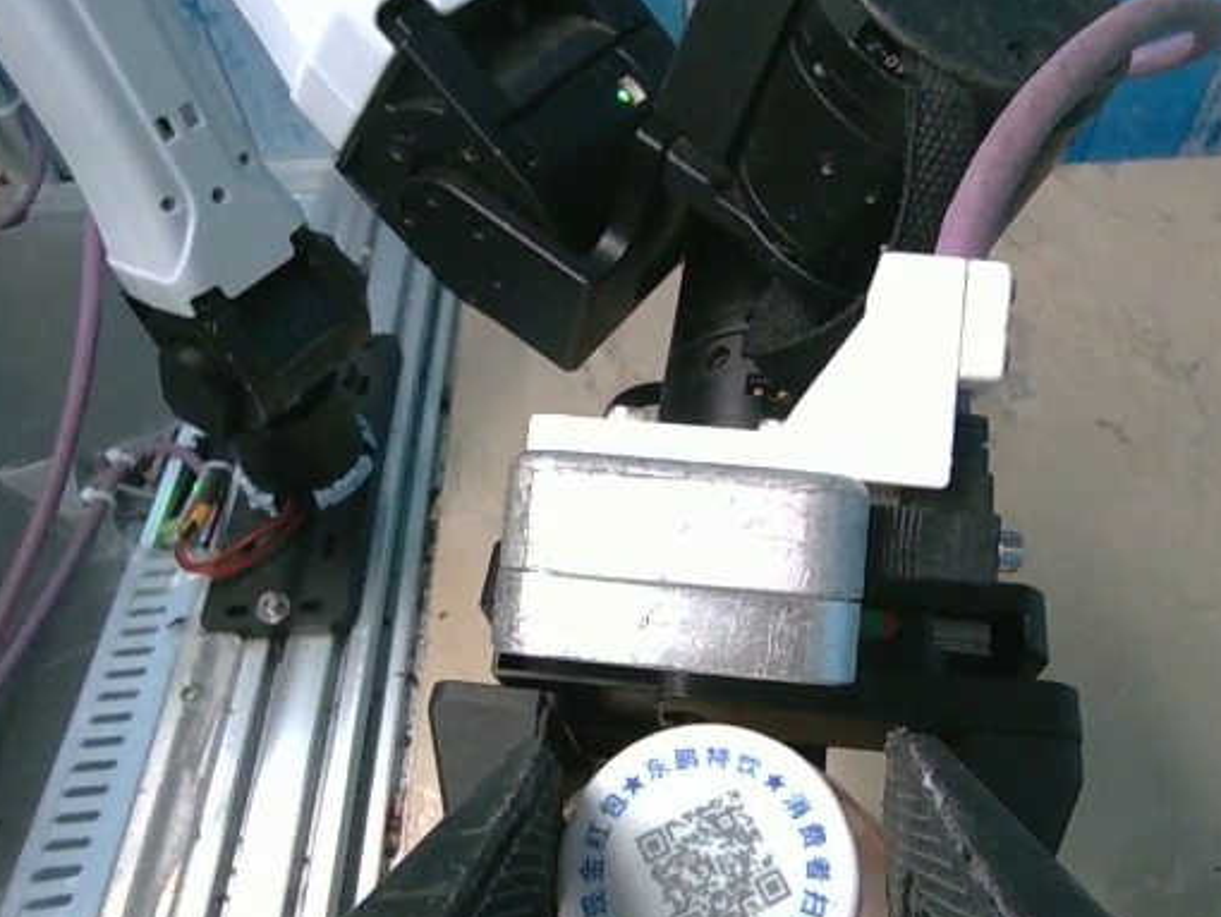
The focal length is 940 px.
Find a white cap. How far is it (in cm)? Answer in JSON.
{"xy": [707, 908], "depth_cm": 8.7}
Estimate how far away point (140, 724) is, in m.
0.412
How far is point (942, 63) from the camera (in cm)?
14.1
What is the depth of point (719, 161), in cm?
18.6
